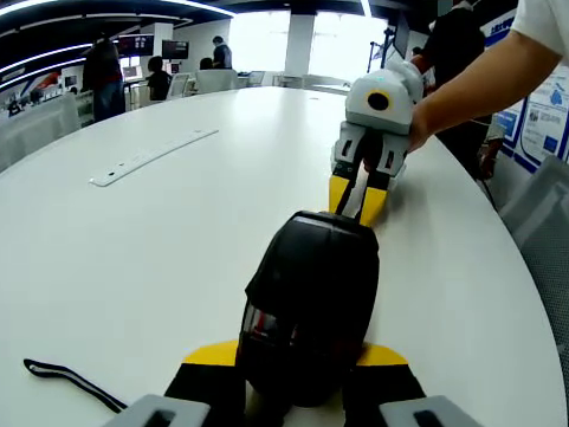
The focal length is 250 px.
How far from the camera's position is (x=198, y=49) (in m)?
5.413

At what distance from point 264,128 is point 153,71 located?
125.67 inches

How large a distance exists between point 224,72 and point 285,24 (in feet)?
16.173

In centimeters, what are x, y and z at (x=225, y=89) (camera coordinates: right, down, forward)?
(-41.1, -84.4, 151.8)

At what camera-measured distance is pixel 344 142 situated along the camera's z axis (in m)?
0.272

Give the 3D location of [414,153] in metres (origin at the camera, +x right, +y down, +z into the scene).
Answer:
(0.308, -0.150, 0.529)

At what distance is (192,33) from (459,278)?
25.107 ft

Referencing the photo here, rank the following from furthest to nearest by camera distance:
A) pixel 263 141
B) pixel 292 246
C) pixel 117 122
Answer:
pixel 117 122 → pixel 263 141 → pixel 292 246

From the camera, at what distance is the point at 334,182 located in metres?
0.251

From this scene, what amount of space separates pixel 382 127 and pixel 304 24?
20.407 feet

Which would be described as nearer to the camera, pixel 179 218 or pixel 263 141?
pixel 179 218

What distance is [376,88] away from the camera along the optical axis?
222 mm

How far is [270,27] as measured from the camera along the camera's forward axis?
16.170ft

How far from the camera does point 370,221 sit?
23.3cm

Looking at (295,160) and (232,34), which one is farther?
(232,34)

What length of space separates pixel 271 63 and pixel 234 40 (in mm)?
1271

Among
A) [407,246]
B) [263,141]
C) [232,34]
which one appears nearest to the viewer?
[407,246]

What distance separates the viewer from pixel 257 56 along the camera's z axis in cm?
536.4

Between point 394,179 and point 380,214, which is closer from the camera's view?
point 394,179

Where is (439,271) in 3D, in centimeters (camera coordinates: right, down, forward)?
(14.2, 5.2, 19.4)

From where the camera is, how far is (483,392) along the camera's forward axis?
0.302 feet

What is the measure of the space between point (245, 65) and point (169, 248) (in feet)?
21.665

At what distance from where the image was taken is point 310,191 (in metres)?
0.302
